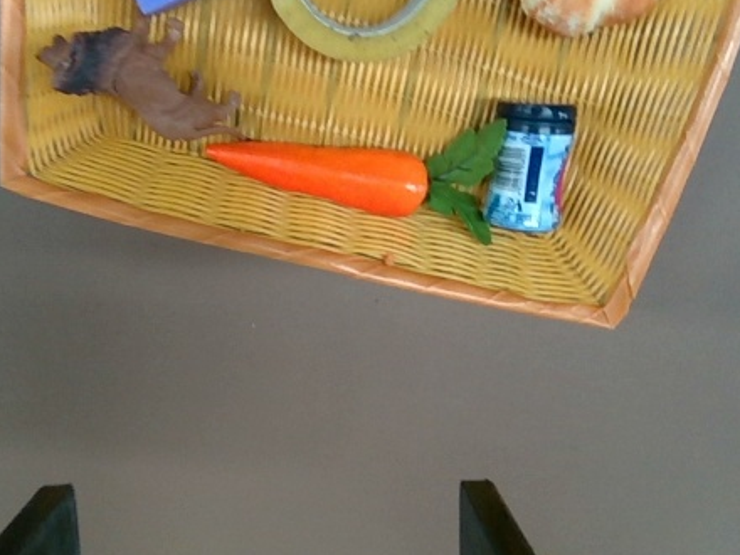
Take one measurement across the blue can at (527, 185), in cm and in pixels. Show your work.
Physical size ≈ 7.7 cm
Edges: (522, 231), (537, 104)
Size in pixels = sqrt((537 - 522)^2 + (231 - 104)^2) = 128 px
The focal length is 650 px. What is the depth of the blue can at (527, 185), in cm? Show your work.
Distance from the camera = focal length * physical size / size in pixels = 650 * 7.7 / 128 = 39.1 cm
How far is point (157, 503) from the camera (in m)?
0.531
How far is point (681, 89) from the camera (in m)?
0.375
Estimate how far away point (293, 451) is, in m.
0.514
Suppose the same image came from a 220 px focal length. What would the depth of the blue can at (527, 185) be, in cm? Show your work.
Distance from the camera = focal length * physical size / size in pixels = 220 * 7.7 / 128 = 13.2 cm
